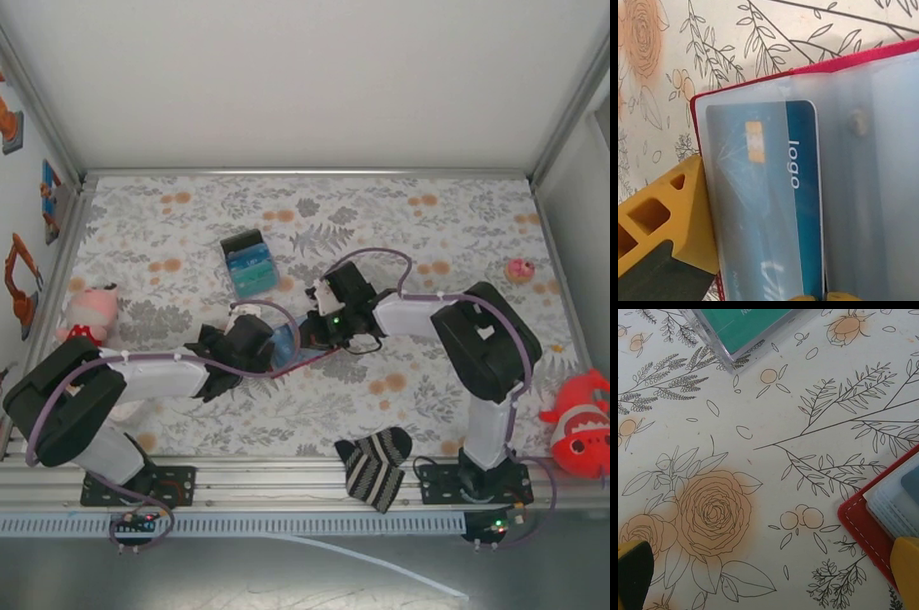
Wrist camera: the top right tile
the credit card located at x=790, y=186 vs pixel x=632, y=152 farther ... pixel x=632, y=152
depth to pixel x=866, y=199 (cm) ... 9
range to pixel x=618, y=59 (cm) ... 22
